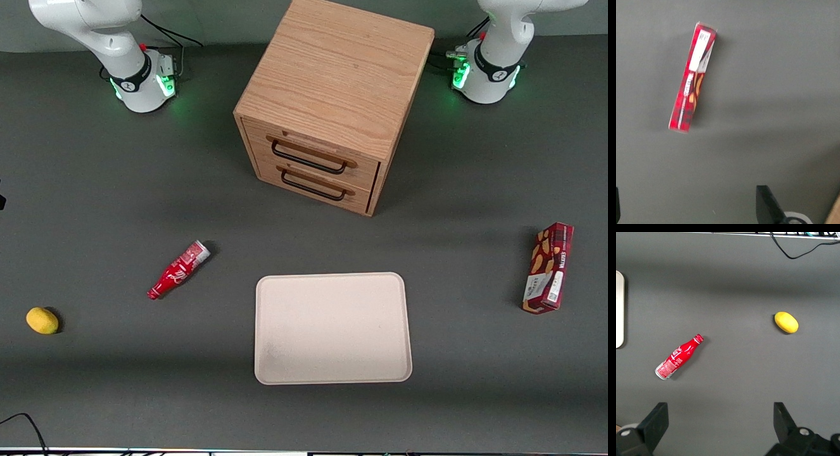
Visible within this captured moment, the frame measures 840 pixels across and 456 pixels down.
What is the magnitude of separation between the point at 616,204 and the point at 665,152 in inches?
18.31

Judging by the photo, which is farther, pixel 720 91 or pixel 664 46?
pixel 720 91

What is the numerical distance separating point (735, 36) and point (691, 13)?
10.9 centimetres

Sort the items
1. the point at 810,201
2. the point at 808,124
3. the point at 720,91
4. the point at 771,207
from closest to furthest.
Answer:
the point at 771,207
the point at 720,91
the point at 808,124
the point at 810,201

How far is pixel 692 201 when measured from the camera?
0.64 meters

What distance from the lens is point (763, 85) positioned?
1.856ft

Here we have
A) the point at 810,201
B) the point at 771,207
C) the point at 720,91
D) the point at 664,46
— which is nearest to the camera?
the point at 771,207

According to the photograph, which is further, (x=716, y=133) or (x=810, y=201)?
(x=810, y=201)

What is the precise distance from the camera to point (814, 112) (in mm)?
595

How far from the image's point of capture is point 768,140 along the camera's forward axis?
1.987 ft

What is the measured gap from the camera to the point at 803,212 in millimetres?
673

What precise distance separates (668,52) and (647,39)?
5.4 cm

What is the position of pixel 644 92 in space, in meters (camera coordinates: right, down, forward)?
(-0.201, -0.047, 0.547)

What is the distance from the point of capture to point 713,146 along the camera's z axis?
1.964 feet

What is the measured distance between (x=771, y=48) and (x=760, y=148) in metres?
0.25

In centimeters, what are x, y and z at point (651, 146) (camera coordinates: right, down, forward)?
(-19.7, 8.7, 58.5)

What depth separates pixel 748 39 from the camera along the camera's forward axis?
0.53 metres

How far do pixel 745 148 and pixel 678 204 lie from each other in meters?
0.25

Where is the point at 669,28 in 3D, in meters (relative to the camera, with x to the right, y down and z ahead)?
(-0.130, -0.185, 0.513)

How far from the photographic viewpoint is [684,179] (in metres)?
0.62

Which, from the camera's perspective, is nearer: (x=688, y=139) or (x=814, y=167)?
(x=688, y=139)

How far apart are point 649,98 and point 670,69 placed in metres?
0.09

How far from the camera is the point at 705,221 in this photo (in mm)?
660
